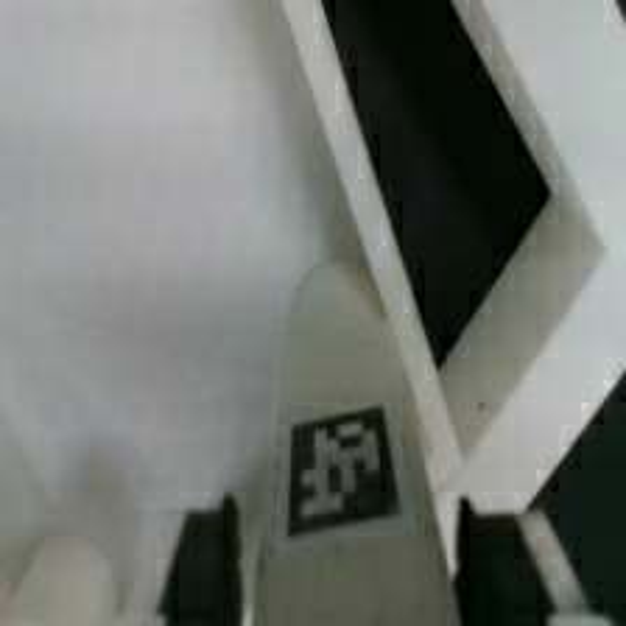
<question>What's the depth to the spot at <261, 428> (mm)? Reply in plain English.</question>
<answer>156 millimeters.</answer>
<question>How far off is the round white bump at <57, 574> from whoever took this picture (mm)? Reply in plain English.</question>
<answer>I'd estimate 156 millimeters.</answer>
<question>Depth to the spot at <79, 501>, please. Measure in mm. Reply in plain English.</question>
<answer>That's 162 millimeters.</answer>
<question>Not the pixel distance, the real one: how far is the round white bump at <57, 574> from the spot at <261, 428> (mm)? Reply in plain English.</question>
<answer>The distance is about 78 millimeters.</answer>
